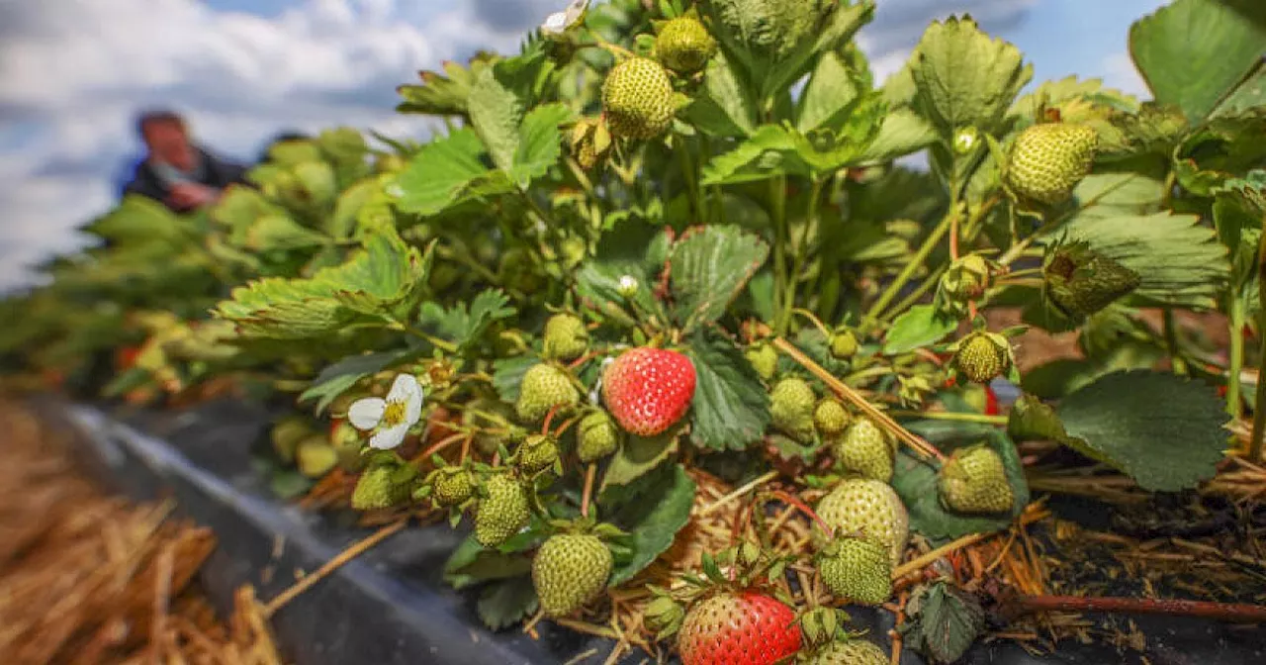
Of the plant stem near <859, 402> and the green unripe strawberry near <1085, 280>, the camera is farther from the plant stem.
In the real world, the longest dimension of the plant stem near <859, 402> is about 69 mm.
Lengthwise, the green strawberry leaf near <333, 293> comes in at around 75 mm.
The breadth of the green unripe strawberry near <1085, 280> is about 20 mm.
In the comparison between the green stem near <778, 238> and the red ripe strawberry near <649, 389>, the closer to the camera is the red ripe strawberry.
